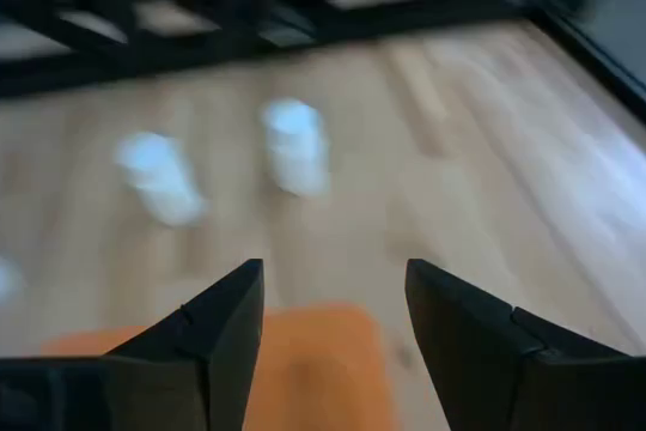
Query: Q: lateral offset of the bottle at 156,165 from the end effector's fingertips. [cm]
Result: Left: 12.0 centimeters.
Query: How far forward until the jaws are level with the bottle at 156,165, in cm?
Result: 18.2 centimeters.
